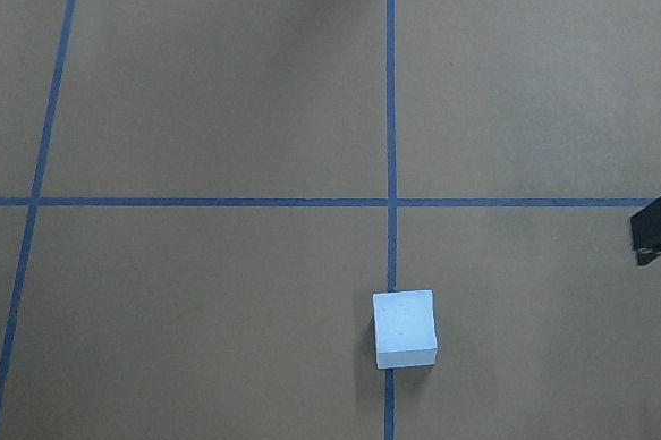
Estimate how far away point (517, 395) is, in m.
0.82
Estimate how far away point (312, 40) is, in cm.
97.6
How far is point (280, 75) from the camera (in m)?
0.96
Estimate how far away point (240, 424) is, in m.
0.81
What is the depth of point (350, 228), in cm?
89.2
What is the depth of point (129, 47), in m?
0.97
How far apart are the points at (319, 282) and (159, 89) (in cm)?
32.0
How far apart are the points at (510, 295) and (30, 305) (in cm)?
51.7
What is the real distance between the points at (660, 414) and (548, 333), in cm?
14.1
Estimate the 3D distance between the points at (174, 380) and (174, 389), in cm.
1.0
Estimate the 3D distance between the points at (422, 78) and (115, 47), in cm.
37.7
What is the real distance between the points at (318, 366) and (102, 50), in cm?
48.8
